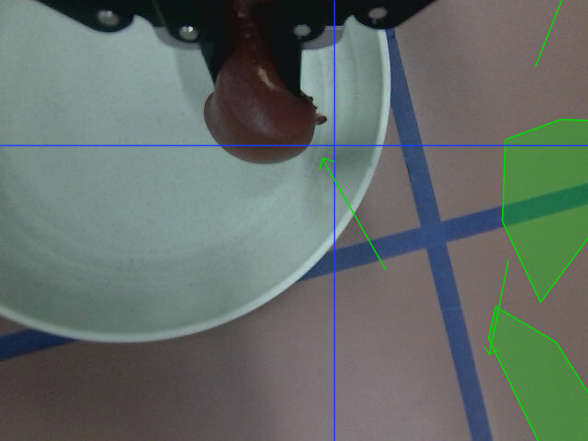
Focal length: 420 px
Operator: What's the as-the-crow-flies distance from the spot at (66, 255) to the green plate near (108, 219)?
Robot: Somewhere around 22 mm.
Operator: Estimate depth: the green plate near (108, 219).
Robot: About 178 mm from the camera.
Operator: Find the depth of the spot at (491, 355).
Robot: I'd estimate 196 mm.
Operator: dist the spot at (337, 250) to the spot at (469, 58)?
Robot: approx 110 mm
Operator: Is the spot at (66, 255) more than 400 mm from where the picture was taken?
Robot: No.
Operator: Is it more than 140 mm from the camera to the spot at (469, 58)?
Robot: Yes.
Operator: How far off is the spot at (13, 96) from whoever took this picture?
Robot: Maybe 176 mm.
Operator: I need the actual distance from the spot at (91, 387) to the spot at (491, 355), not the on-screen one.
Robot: About 178 mm, straight-line.
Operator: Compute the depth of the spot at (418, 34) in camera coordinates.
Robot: Estimated at 197 mm.
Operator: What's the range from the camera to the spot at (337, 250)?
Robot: About 190 mm from the camera.
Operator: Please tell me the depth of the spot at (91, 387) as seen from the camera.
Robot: About 179 mm from the camera.
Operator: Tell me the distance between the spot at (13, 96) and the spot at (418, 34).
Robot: approx 179 mm
